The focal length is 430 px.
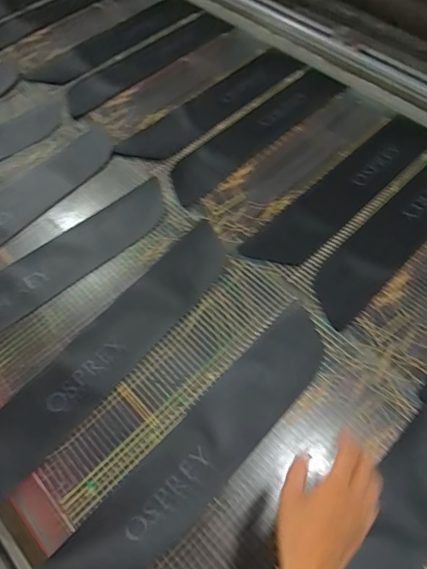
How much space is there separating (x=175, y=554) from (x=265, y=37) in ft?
4.044

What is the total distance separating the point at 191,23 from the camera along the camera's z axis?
4.141ft

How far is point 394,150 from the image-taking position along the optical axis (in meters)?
0.955

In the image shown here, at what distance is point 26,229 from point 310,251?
0.554 metres

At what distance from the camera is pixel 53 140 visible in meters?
0.994

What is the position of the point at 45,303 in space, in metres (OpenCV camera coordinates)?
(-0.297, 0.033, 0.765)

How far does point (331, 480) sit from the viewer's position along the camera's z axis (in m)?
0.443

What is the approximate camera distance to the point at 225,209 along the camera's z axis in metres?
0.882

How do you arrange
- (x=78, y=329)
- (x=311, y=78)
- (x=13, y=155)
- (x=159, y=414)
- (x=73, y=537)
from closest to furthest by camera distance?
(x=73, y=537)
(x=159, y=414)
(x=78, y=329)
(x=13, y=155)
(x=311, y=78)

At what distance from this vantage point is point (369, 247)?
0.823m

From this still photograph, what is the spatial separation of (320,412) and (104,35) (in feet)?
3.641

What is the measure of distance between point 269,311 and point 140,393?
0.260 m

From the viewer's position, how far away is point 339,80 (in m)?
1.110

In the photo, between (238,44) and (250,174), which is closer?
(250,174)

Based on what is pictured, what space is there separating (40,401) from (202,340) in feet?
0.886

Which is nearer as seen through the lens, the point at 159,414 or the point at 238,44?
the point at 159,414

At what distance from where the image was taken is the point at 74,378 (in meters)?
0.691

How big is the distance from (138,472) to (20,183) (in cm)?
62.8

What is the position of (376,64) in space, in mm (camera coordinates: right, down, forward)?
(419, -566, 1115)

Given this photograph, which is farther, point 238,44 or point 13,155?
point 238,44

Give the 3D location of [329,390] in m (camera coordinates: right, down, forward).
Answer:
(0.182, 0.167, 0.682)

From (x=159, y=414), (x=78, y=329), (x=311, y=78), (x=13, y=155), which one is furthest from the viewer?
(x=311, y=78)

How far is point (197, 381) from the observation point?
694mm
